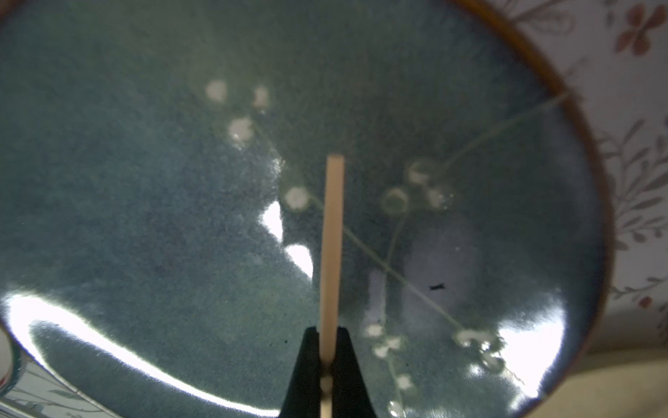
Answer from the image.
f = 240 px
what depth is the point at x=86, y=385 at 11.2 centimetres
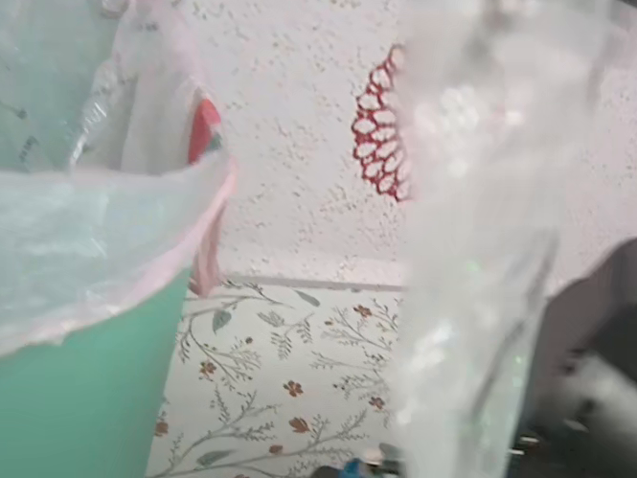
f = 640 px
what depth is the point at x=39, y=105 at 34.6 centimetres
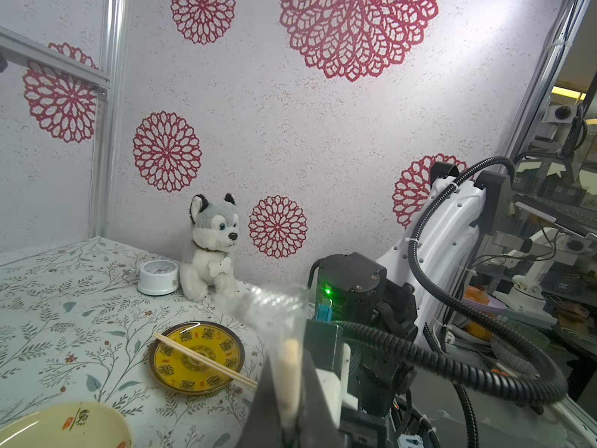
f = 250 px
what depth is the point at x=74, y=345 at 38.4 centimetres
